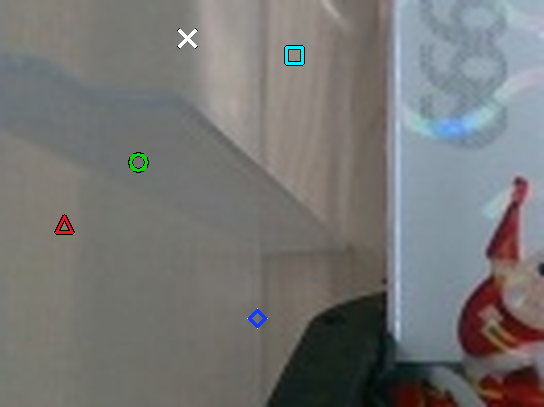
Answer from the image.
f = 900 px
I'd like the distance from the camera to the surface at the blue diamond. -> Roughly 16.6 cm.
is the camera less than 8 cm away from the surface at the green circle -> No.
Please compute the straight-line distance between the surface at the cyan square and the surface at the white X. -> Roughly 2.0 cm.
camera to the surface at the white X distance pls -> Roughly 17.8 cm.
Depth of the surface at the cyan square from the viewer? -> Roughly 17.3 cm.
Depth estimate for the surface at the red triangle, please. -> Roughly 17.8 cm.
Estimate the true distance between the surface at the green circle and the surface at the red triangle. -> Roughly 1.8 cm.
